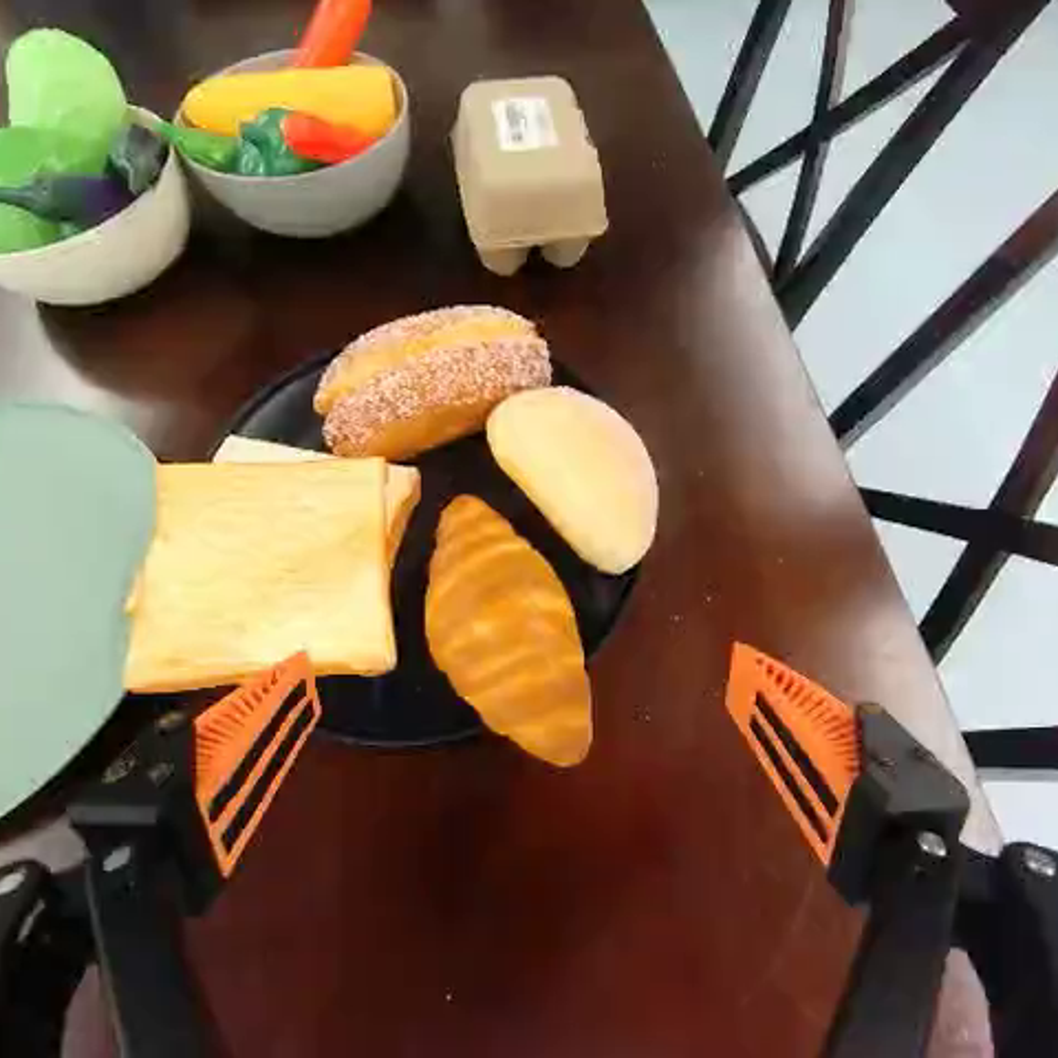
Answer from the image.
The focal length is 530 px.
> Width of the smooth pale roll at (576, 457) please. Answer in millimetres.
60 millimetres wide.
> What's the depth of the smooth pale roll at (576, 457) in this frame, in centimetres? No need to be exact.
Depth: 26 centimetres.
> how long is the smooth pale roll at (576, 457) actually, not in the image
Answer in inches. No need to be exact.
Around 4 inches, longest side.
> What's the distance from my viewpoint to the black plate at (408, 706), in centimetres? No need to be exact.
I'd say 26 centimetres.
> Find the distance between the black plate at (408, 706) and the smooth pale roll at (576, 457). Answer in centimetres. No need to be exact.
Roughly 15 centimetres in a straight line.
